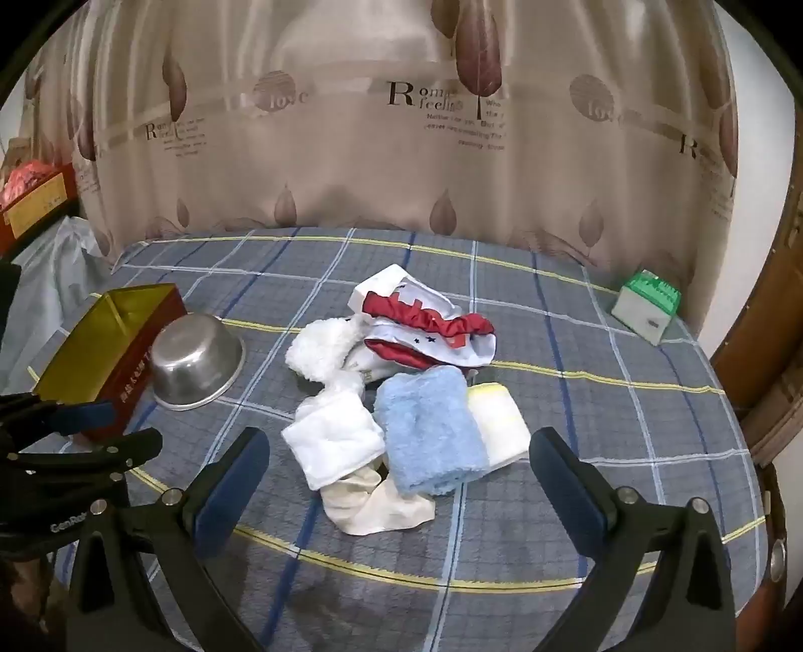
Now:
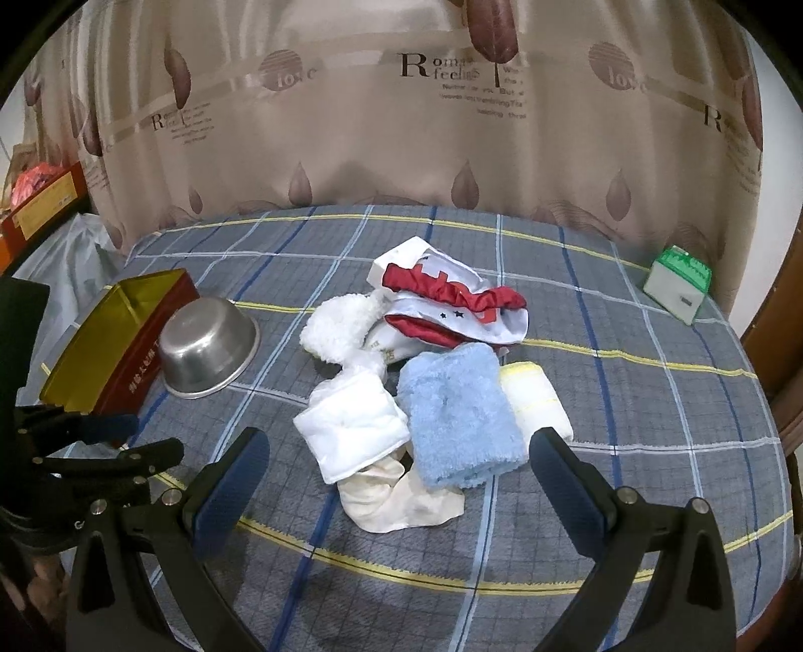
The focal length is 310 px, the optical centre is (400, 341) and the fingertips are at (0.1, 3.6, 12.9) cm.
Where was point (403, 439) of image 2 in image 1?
[379, 451]
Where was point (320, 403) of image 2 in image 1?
[306, 418]
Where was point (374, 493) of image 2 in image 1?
[353, 499]
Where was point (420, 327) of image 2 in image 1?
[395, 351]
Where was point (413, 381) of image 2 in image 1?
[389, 399]
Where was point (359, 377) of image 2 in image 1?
[341, 395]
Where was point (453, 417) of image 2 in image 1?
[424, 432]
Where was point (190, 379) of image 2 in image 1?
[180, 392]
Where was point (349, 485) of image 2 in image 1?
[331, 492]
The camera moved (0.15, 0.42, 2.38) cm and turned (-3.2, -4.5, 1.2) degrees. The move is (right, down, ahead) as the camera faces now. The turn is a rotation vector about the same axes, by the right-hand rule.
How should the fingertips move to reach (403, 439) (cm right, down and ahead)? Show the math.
Same point in image 1: (379, 451)
Lens distortion: small
Without the rotation = (379, 451) rotated by (3.2, 4.5, -1.2) degrees = (406, 432)
Disparity in y = 432 − 439 = -7 px, too small to triangulate
Depth ≈ 17.9 cm
Right of the camera ≈ 0.2 cm
Down from the camera ≈ 5.9 cm
Offset = (right, down, depth) − fingertips = (0.2, 5.9, 17.9) − (0.1, 3.6, 12.9) = (0.1, 2.3, 5.0) cm
Would the fingertips close on that exact spot? no
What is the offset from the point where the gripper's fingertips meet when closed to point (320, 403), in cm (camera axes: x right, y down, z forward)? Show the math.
Same point in image 1: (306, 418)
Lens distortion: too large to triangulate
Depth ≈ 17.9 cm
Right of the camera ≈ -4.8 cm
Down from the camera ≈ 3.8 cm
Offset = (right, down, depth) − fingertips = (-4.8, 3.8, 17.9) − (0.1, 3.6, 12.9) = (-4.9, 0.2, 5.0) cm
Would the fingertips close on that exact spot? no
